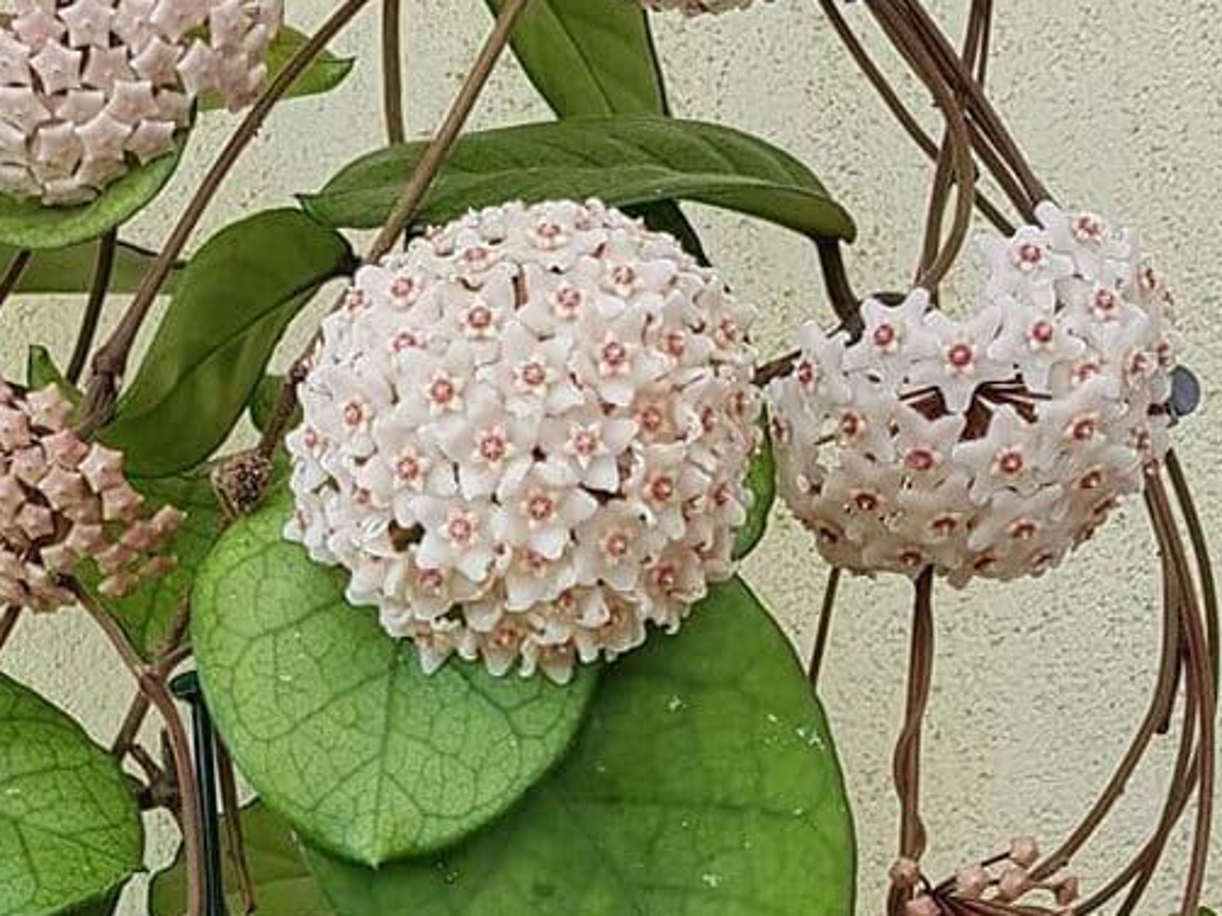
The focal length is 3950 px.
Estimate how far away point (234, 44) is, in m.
0.678
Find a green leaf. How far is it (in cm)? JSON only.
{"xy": [591, 171], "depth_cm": 69.8}
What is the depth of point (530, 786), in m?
0.604
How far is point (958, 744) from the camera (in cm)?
92.9
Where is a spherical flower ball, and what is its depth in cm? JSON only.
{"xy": [528, 436], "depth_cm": 58.9}
